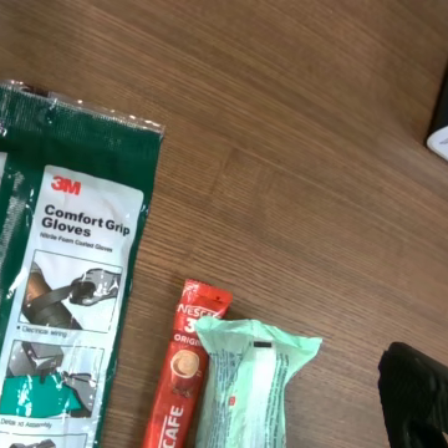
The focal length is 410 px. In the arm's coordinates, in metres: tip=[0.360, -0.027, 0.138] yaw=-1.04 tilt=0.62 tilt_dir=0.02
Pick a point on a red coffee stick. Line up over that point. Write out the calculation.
Red coffee stick: pixel (204, 299)
Going straight down, the gripper lands at: (89, 303)
Offset right in the picture ~ 0.072 m
Offset up in the picture ~ 0.000 m
Picture right, in the arm's axes = (cos(yaw), sin(yaw)) = (cos(-1.04), sin(-1.04)) = (0.506, -0.862)
Picture up, in the arm's axes = (-sin(yaw), cos(yaw)) = (0.862, 0.506)
Move = offset right * picture right + offset up * picture up = 0.072 * (0.506, -0.862) + 0.000 * (0.862, 0.506) = (0.036, -0.062) m
Target = tip + move = (0.360, -0.027) + (0.036, -0.062) = (0.396, -0.089) m
Distance to move = sqrt(0.036**2 + (-0.062)**2) = 0.072 m
Lined up already (within 0.02 m)? 0.072 >= 0.02, so no
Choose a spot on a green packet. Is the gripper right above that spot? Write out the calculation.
Green packet: pixel (14, 198)
Going straight down, the gripper lands at: (89, 303)
Offset right in the picture ~ -0.041 m
Offset up in the picture ~ 0.055 m
Picture right, in the arm's axes = (cos(yaw), sin(yaw)) = (cos(-1.04), sin(-1.04)) = (0.506, -0.862)
Picture up, in the arm's axes = (-sin(yaw), cos(yaw)) = (0.862, 0.506)
Move = offset right * picture right + offset up * picture up = -0.041 * (0.506, -0.862) + 0.055 * (0.862, 0.506) = (0.027, 0.063) m
Target = tip + move = (0.360, -0.027) + (0.027, 0.063) = (0.387, 0.036) m
Distance to move = sqrt(0.027**2 + 0.063**2) = 0.069 m
Lined up (within 0.02 m)? 0.069 >= 0.02, so no
